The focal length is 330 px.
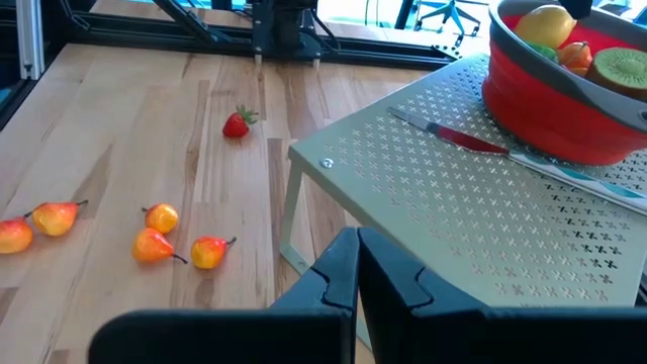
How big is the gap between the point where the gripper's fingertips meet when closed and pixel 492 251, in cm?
14.0

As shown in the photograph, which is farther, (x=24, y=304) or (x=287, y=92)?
(x=287, y=92)

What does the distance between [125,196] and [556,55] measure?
45.6 cm

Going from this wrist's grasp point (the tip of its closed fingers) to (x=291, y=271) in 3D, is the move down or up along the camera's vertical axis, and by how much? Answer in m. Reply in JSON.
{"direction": "down", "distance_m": 0.074}

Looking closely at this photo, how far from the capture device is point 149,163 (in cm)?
39.8

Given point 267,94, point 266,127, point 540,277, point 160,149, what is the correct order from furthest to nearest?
point 267,94 → point 266,127 → point 160,149 → point 540,277

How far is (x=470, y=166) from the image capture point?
26.2 centimetres

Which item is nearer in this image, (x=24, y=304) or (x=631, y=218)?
(x=631, y=218)

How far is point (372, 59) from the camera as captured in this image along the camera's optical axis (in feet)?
2.134

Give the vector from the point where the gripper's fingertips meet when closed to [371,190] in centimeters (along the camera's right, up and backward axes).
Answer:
(1.8, 1.3, -11.6)

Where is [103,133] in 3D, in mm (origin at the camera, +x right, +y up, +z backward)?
(-290, 61, -415)

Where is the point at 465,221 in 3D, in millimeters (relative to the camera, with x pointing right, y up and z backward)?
(92, -27, -222)

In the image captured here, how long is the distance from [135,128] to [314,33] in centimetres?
37.1

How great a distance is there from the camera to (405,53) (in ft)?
2.314

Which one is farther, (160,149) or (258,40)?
(258,40)

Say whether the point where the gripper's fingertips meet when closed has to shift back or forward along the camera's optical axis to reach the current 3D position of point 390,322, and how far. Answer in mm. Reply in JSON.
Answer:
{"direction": "back", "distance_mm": 41}

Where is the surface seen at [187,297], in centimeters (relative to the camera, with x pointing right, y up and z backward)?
(-13.2, -10.7, -30.2)

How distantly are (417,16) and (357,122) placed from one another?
2991 millimetres

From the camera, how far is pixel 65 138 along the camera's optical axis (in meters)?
0.400

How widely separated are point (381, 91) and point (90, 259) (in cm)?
49.6

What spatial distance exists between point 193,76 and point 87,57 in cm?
16.6

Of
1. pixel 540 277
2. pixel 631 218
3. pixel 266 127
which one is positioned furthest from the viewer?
pixel 266 127

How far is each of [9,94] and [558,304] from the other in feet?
2.085

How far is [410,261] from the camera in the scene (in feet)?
0.257

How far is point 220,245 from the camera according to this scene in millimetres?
320

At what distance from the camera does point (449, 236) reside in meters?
0.211

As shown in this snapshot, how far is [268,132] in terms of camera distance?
0.473 meters
